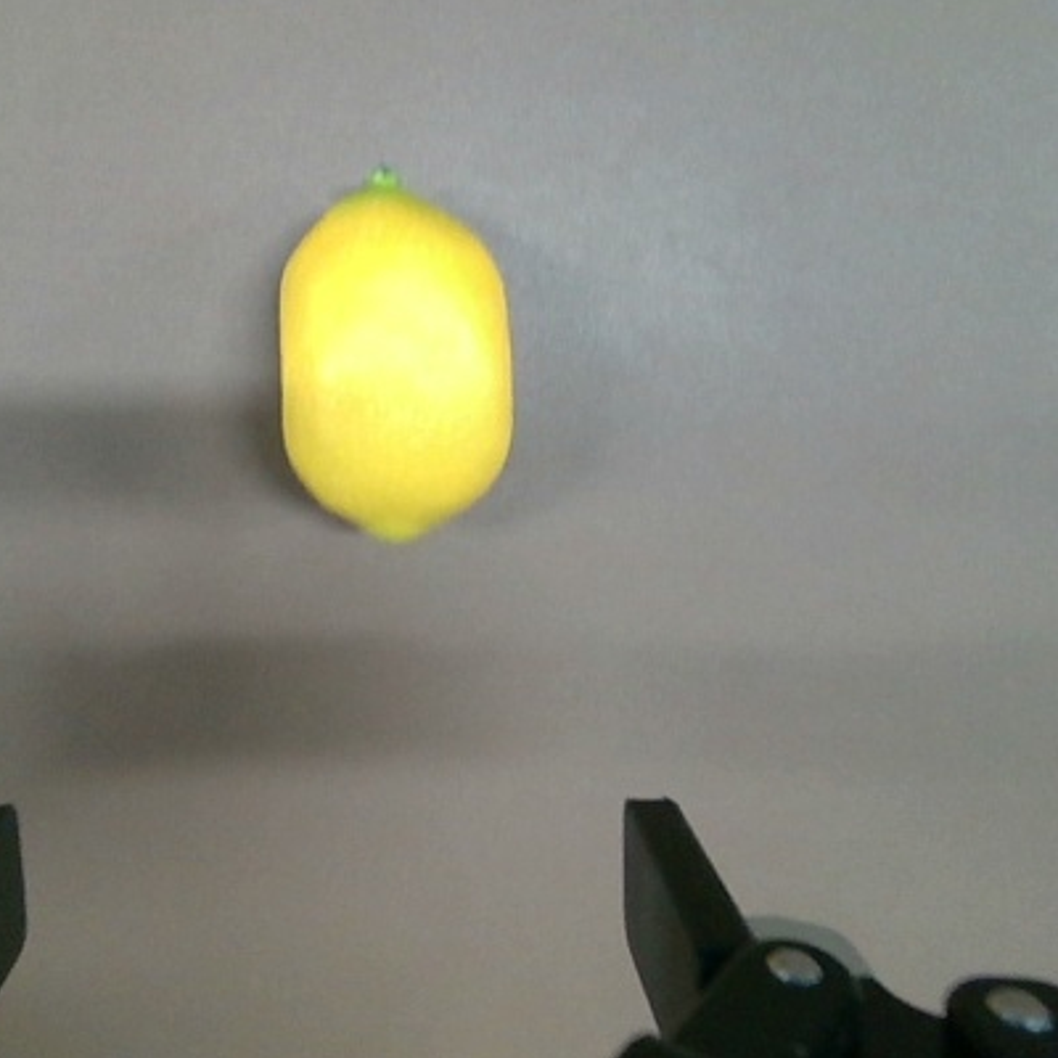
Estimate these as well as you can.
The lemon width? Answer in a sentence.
The lemon is roughly 51 millimetres across.

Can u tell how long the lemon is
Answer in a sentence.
Measured end to end, the lemon is approximately 83 millimetres.

